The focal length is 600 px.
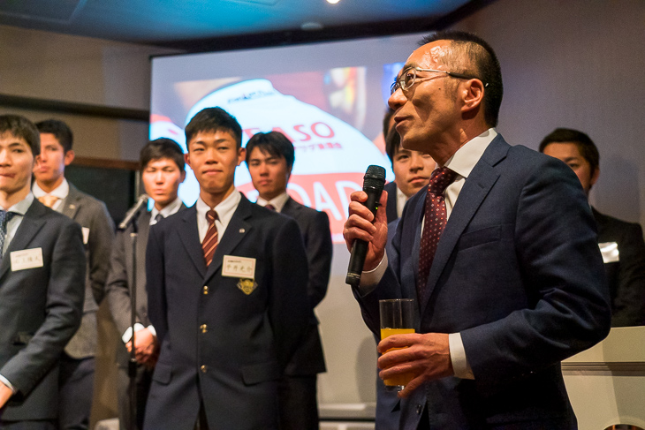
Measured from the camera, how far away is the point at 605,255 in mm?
3164

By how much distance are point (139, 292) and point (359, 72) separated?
2.57 m

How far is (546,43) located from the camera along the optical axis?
4180 millimetres

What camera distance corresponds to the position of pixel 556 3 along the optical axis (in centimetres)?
411

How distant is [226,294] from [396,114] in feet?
3.52

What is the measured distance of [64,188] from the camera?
379 cm

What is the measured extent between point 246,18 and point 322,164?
1.44 m

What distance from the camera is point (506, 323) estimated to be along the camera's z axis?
122cm

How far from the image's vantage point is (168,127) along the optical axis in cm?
511

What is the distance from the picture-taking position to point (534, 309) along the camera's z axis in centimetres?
124

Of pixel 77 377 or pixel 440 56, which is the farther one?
pixel 77 377

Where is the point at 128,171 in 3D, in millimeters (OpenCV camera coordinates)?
(-1813, -405, 5566)

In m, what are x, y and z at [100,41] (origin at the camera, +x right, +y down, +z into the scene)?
(-2.01, -1.57, 5.38)

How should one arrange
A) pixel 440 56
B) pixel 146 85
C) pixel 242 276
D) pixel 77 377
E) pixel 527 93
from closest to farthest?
1. pixel 440 56
2. pixel 242 276
3. pixel 77 377
4. pixel 527 93
5. pixel 146 85

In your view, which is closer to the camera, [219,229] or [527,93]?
[219,229]

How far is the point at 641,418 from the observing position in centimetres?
174

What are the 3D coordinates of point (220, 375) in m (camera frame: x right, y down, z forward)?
(-0.38, 0.60, 2.21)

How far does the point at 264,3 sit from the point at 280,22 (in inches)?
16.5

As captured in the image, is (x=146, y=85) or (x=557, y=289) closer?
(x=557, y=289)

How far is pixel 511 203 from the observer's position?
133 cm

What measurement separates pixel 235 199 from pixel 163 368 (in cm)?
74

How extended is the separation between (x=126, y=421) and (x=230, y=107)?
2.70m

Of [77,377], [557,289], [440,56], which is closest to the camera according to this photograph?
[557,289]
